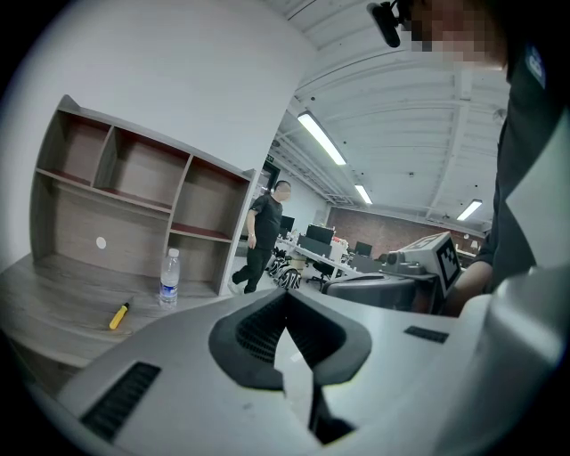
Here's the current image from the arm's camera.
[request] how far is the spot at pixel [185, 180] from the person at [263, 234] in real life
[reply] about 3.5 ft
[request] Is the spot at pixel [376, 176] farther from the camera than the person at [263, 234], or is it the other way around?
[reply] the spot at pixel [376, 176]
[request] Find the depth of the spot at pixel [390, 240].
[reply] about 12.4 ft
